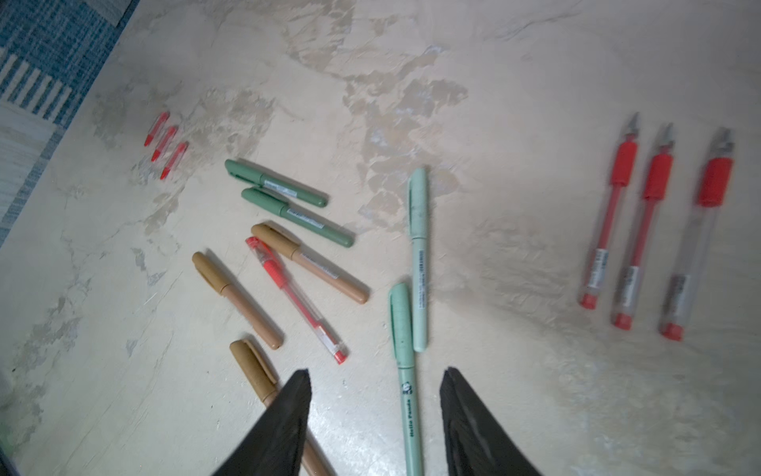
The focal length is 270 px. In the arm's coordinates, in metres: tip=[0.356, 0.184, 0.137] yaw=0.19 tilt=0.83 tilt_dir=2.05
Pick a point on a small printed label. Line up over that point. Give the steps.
Small printed label: pixel (299, 215)
Going straight down, the gripper lands at: (421, 355)
Gap right in the image: about -0.107 m
Gap up in the image: about 0.115 m
Image right, in the arm's axes = (cos(yaw), sin(yaw)) = (cos(0.19), sin(0.19)) = (0.982, 0.189)
Image up, in the arm's axes = (-sin(yaw), cos(yaw)) = (-0.189, 0.982)
Move = gap right * image right + gap up * image up = -0.107 * (0.982, 0.189) + 0.115 * (-0.189, 0.982) = (-0.127, 0.093) m
New position = tip + move = (0.356, 0.184) + (-0.127, 0.093) = (0.229, 0.277) m
Distance to move = sqrt((-0.127)^2 + 0.093^2) = 0.157 m
Lined up before moving (within 0.02 m)? 0.157 >= 0.02, so no
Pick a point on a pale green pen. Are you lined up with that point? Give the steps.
Pale green pen: pixel (418, 182)
Going straight down, the gripper lands at: (421, 355)
Gap right in the image: about 0.008 m
Gap up in the image: about 0.127 m
Image right, in the arm's axes = (cos(yaw), sin(yaw)) = (cos(0.19), sin(0.19)) = (0.982, 0.189)
Image up, in the arm's axes = (-sin(yaw), cos(yaw)) = (-0.189, 0.982)
Move = gap right * image right + gap up * image up = 0.008 * (0.982, 0.189) + 0.127 * (-0.189, 0.982) = (-0.016, 0.126) m
New position = tip + move = (0.356, 0.184) + (-0.016, 0.126) = (0.340, 0.310) m
Distance to move = sqrt((-0.016)^2 + 0.126^2) = 0.127 m
Lined up (within 0.02 m)? 0.127 >= 0.02, so no
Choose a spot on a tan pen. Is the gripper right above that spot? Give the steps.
Tan pen: pixel (212, 275)
Going straight down, the gripper lands at: (421, 355)
Gap right in the image: about -0.204 m
Gap up in the image: about 0.068 m
Image right, in the arm's axes = (cos(yaw), sin(yaw)) = (cos(0.19), sin(0.19)) = (0.982, 0.189)
Image up, in the arm's axes = (-sin(yaw), cos(yaw)) = (-0.189, 0.982)
Move = gap right * image right + gap up * image up = -0.204 * (0.982, 0.189) + 0.068 * (-0.189, 0.982) = (-0.213, 0.028) m
New position = tip + move = (0.356, 0.184) + (-0.213, 0.028) = (0.143, 0.212) m
Distance to move = sqrt((-0.213)^2 + 0.028^2) = 0.215 m
Lined up (within 0.02 m)? 0.215 >= 0.02, so no
